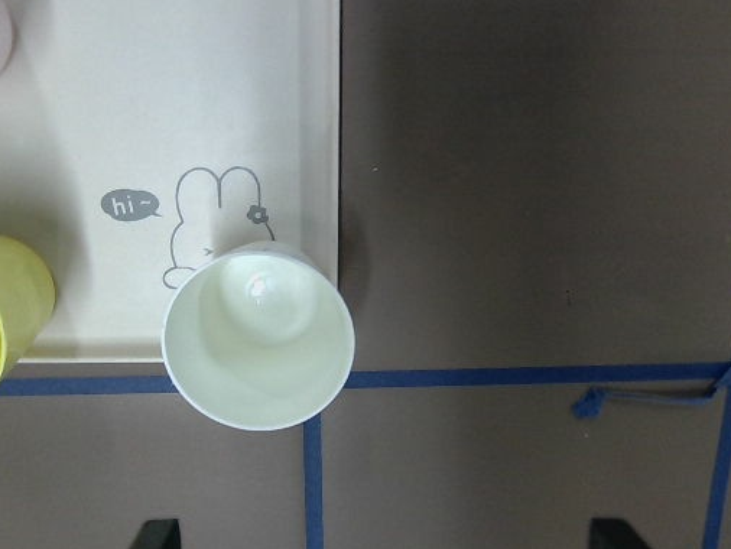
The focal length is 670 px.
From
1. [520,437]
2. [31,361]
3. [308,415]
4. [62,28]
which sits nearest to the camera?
[308,415]

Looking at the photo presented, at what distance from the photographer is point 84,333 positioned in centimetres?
34.3

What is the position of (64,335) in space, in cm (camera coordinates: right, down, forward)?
(-15.7, 3.2, 34.2)

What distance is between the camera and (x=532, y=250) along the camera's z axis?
35.5cm

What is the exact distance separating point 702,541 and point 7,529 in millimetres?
406

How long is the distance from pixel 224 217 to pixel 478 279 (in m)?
0.136

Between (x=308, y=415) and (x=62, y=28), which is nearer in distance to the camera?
(x=308, y=415)

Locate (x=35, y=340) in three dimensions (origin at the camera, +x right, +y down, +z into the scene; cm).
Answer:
(-17.2, 3.4, 34.1)

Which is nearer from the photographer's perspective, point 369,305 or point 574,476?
point 369,305

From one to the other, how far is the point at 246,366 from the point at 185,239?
0.072m

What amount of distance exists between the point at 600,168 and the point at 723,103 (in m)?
0.069

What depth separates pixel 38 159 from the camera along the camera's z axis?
0.320 metres

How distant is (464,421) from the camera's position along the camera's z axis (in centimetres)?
37.4

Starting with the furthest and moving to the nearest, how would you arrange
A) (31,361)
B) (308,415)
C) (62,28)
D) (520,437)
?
(520,437)
(31,361)
(62,28)
(308,415)

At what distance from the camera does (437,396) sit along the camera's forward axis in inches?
14.54

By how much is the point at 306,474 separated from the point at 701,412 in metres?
0.227

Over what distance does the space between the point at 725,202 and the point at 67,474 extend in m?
0.384

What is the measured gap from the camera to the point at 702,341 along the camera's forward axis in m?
0.376

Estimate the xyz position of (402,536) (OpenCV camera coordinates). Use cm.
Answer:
(2.1, 15.3, 38.8)

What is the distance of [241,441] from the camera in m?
0.365

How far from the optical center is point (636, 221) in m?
0.357

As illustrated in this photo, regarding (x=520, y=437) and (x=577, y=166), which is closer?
(x=577, y=166)

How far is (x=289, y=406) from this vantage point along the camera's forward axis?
0.289m
